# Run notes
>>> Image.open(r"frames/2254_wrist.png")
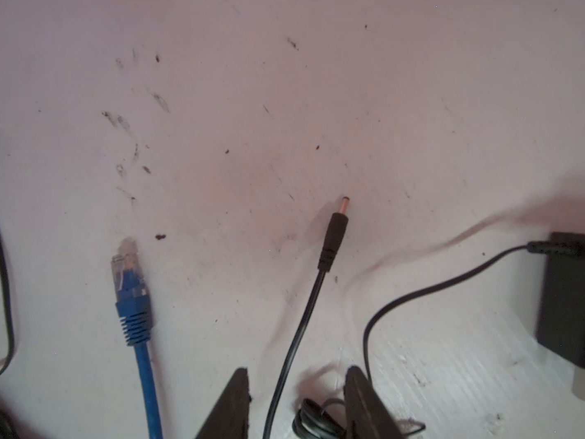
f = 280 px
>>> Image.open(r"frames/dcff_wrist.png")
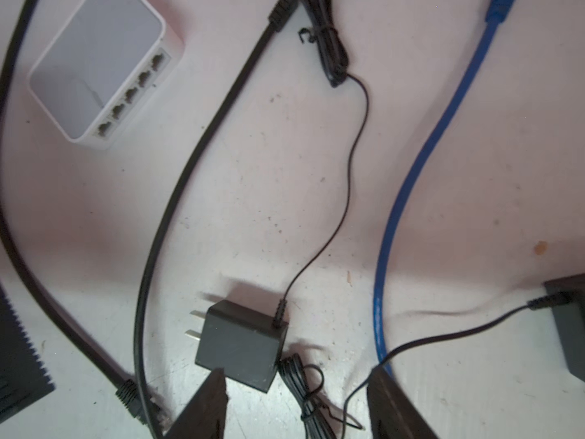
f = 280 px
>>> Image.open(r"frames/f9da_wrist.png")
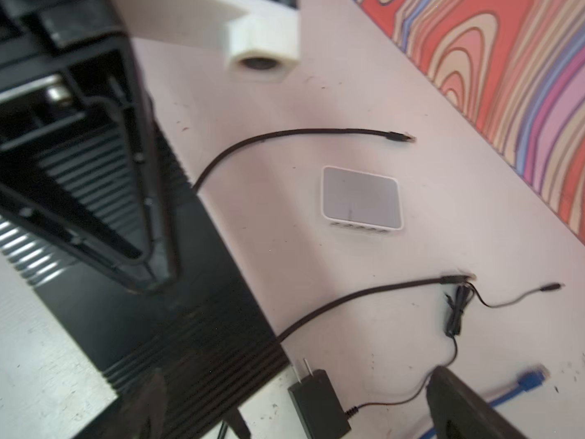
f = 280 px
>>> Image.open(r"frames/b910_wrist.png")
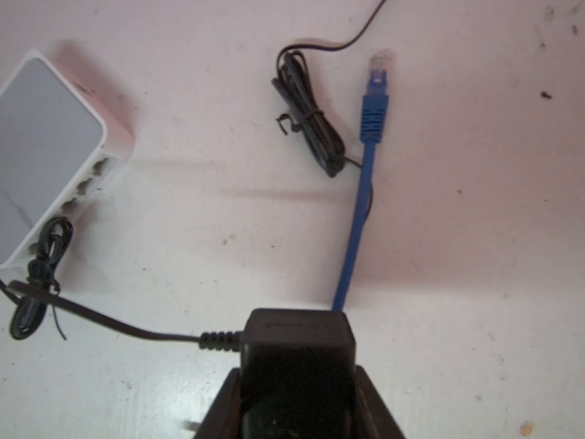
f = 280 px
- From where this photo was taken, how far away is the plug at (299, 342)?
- About 8.1 cm
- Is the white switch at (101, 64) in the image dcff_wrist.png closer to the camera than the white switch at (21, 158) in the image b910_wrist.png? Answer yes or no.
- No
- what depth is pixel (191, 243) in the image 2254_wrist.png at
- About 14.6 cm
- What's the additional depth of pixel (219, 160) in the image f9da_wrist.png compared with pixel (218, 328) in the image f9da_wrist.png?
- About 21.1 cm
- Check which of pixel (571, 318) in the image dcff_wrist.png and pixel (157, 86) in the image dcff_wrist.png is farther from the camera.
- Pixel (157, 86) in the image dcff_wrist.png
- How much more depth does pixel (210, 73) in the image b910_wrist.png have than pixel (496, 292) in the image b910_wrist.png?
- About 2.2 cm
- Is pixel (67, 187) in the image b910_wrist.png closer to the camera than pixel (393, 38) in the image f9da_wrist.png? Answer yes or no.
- Yes
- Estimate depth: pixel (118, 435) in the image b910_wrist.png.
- About 16.8 cm
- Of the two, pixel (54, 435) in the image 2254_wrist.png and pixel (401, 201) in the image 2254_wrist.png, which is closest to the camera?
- Pixel (401, 201) in the image 2254_wrist.png
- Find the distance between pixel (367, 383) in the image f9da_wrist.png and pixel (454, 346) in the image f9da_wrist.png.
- About 11.4 cm
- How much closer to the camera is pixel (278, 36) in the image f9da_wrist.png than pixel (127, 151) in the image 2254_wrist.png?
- 2.5 cm
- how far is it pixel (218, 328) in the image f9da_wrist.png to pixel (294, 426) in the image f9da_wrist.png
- About 18.1 cm
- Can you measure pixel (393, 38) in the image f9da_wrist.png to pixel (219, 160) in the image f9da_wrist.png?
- About 44.1 cm
